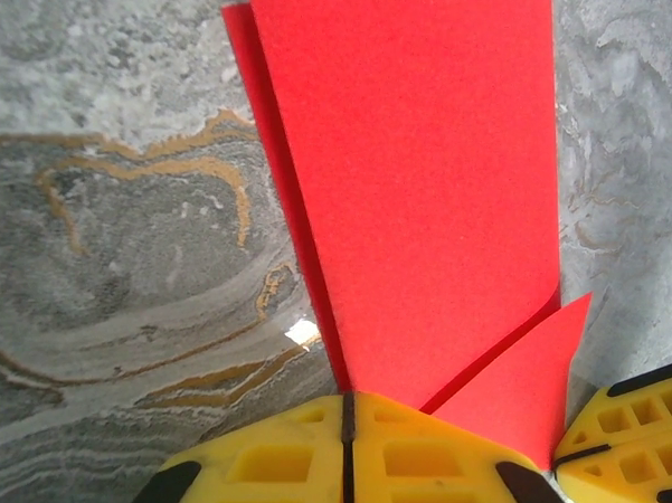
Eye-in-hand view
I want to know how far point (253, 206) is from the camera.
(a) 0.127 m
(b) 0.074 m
b
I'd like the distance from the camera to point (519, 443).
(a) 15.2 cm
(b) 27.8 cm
a
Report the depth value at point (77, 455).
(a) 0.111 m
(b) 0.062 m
b
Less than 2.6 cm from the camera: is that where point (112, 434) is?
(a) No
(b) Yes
a
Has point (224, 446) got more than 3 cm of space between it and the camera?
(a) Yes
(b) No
a
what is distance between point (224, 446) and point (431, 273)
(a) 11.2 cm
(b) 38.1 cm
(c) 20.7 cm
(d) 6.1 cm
d
